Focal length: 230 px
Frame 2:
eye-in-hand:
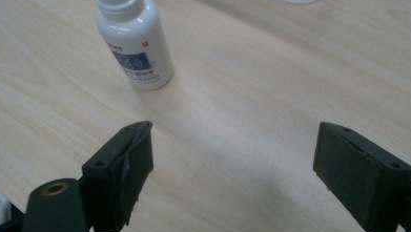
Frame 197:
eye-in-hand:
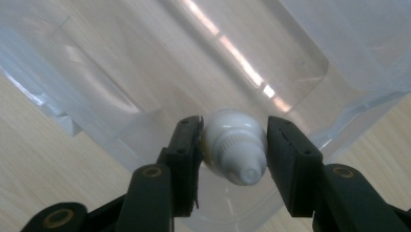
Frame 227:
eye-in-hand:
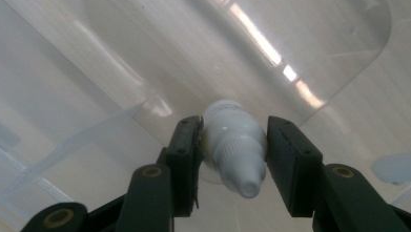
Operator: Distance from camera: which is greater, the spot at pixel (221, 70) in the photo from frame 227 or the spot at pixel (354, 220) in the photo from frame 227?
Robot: spot at pixel (221, 70) in the photo from frame 227
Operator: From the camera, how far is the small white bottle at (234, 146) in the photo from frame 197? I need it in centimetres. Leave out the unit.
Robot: 8.2
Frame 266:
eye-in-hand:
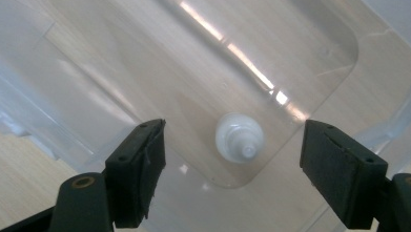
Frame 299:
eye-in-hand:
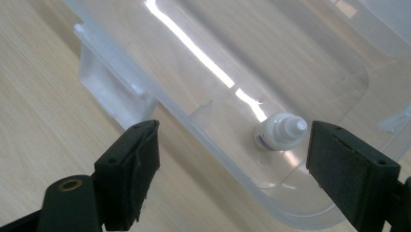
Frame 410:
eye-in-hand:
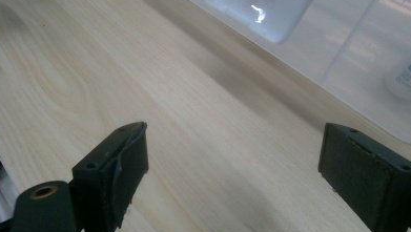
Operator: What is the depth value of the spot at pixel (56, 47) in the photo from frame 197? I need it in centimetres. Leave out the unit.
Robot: 22.3
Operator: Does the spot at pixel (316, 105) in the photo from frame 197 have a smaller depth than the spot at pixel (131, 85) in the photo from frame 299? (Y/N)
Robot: N.
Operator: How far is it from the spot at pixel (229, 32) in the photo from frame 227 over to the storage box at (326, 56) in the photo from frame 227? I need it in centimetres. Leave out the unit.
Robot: 6.8
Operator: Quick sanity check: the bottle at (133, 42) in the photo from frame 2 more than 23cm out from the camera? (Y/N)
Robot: N.
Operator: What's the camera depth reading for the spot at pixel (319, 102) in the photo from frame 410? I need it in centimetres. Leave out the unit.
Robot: 17.8
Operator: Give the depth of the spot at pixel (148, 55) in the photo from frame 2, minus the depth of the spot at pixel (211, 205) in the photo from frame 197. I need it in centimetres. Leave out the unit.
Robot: -12.4
